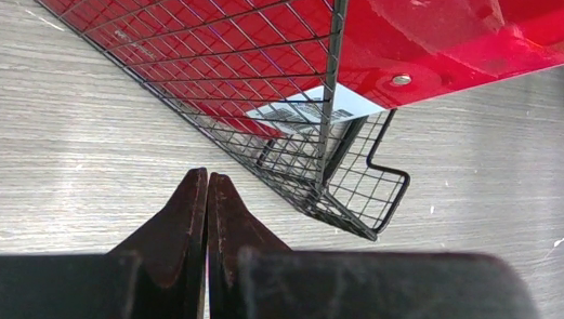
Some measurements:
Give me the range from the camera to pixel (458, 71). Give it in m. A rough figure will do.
About 0.20 m.
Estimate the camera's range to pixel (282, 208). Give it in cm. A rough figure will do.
About 34 cm.
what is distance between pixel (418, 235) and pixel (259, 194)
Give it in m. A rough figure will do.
About 0.18 m.
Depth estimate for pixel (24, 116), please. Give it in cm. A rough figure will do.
About 23 cm.
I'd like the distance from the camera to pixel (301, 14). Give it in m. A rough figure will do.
About 0.14 m.
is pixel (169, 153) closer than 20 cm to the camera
No.
